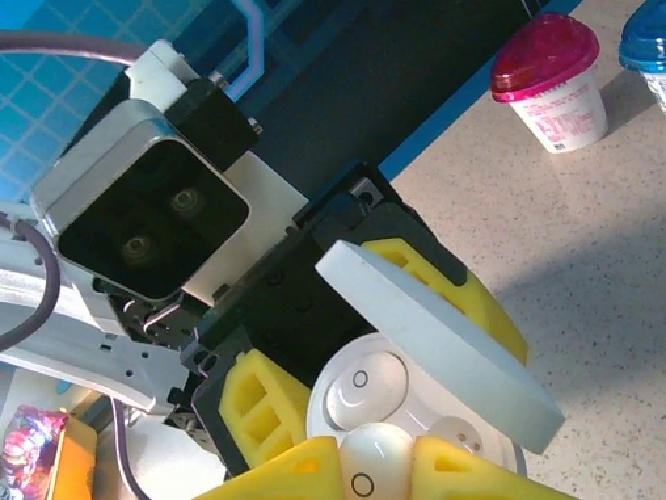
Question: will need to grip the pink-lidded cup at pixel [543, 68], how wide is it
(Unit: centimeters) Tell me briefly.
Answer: About 12.2 centimeters, judging by the image.

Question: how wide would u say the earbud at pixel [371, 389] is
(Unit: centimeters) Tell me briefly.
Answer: It measures about 2.2 centimeters.

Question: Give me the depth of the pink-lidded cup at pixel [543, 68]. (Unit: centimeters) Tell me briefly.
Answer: About 45.2 centimeters from the camera.

